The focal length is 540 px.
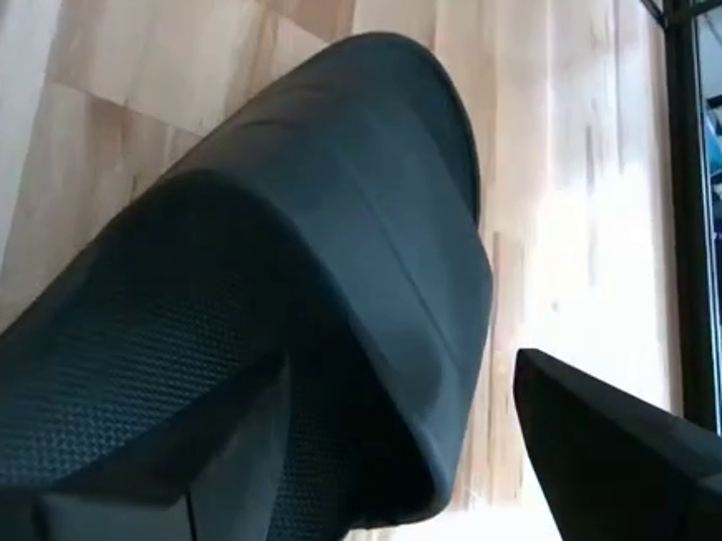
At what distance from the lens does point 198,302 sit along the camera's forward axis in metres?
0.105

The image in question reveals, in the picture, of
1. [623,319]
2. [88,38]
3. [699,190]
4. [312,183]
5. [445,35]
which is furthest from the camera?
[699,190]

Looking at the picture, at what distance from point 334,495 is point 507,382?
0.127 meters

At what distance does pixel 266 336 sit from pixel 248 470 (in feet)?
0.123

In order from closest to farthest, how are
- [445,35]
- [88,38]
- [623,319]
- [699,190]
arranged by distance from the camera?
[88,38] → [445,35] → [623,319] → [699,190]

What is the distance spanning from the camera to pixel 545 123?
0.282m

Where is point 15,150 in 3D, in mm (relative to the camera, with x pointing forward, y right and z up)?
(116, -75, 26)

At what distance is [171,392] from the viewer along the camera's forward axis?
0.103 meters

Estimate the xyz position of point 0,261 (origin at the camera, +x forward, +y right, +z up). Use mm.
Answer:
(111, -75, 2)

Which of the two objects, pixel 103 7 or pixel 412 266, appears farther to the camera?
pixel 103 7

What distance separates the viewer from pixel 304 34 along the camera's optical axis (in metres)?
0.176

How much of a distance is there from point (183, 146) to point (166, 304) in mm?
56

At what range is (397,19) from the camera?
20.9 cm

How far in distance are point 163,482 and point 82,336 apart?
50 mm

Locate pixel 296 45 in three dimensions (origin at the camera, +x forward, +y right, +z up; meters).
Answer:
(0.173, -0.021, 0.072)

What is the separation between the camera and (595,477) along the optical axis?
77 mm

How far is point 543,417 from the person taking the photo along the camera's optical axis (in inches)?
3.62

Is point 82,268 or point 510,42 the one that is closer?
point 82,268

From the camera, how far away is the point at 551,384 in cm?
8.9

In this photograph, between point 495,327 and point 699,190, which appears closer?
point 495,327

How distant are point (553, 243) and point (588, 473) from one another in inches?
8.26

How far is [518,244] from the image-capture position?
0.251 m

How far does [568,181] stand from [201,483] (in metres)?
0.276
